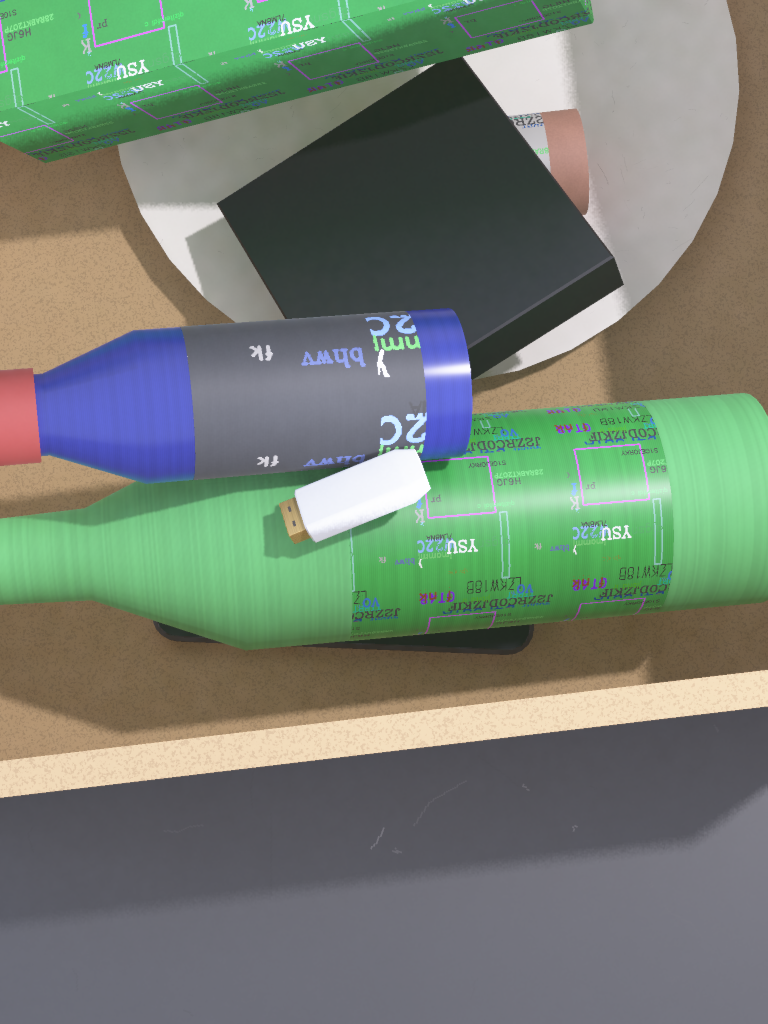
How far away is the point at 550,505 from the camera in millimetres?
585

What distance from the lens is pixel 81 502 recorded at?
2.359ft

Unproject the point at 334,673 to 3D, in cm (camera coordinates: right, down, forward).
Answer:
(-2.0, 6.6, 70.9)

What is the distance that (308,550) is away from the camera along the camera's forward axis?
576 mm

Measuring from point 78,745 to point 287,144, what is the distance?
264mm

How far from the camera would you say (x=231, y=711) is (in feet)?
2.320

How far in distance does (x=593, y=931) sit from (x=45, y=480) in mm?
288

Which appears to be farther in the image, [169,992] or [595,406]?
[169,992]

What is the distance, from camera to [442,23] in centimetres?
59.8

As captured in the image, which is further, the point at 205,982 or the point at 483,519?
the point at 205,982

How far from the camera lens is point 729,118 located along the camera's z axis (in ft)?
2.358

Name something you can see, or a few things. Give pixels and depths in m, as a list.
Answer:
- bottle (248, 398): 0.540 m
- box (425, 220): 0.649 m

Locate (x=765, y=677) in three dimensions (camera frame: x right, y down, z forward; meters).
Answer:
(0.107, 0.047, 0.492)

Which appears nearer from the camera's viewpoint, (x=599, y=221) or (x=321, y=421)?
(x=321, y=421)

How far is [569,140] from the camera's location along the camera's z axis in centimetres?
69.0

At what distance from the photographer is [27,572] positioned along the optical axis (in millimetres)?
588

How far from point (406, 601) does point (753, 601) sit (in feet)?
0.421

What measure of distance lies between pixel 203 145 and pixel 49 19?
12.5cm
